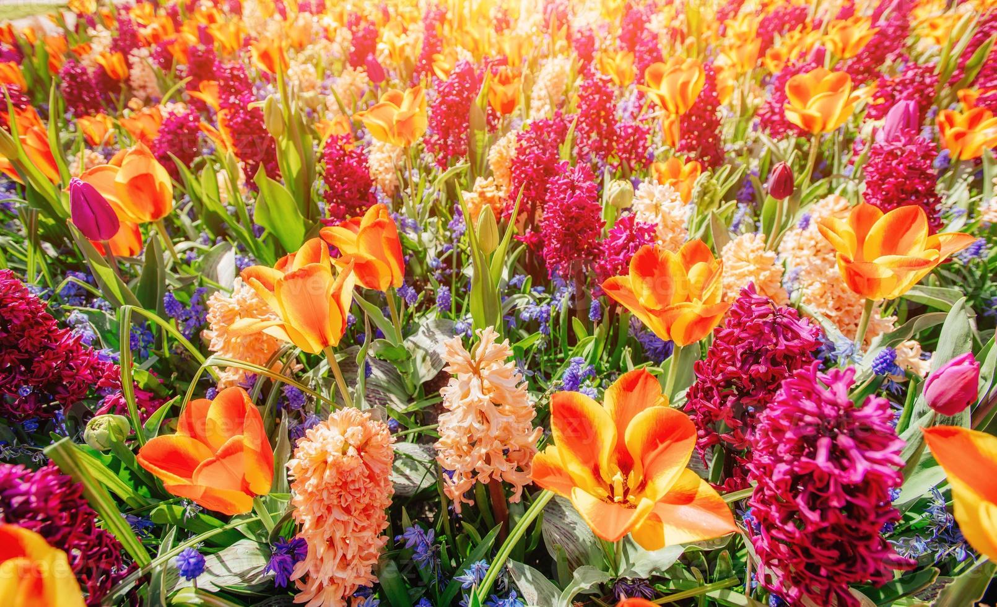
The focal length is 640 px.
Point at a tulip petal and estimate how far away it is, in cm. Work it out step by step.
Pixel: (609, 515)
Edge pixels: (571, 502), (642, 521)
Size in the image = sqrt((642 - 571)^2 + (521 - 502)^2) = 73 px
Real size: about 3.9 cm
Distance = focal length * real size / size in the image = 640 * 3.9 / 73 = 34.2 cm
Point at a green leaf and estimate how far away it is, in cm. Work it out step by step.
Pixel: (96, 497)
Edge pixels: (56, 443), (147, 564)
Size in the image = sqrt((147 - 56)^2 + (564 - 443)^2) = 151 px
Real size: about 8.4 cm
Distance = focal length * real size / size in the image = 640 * 8.4 / 151 = 35.6 cm
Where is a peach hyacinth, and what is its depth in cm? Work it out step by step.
Pixel: (485, 419)
Edge pixels: (472, 502), (482, 329)
Size in the image = sqrt((482 - 472)^2 + (502 - 329)^2) = 173 px
Real size: about 11.3 cm
Distance = focal length * real size / size in the image = 640 * 11.3 / 173 = 41.8 cm
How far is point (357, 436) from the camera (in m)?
0.39
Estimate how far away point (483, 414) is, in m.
0.42
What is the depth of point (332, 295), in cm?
45.6
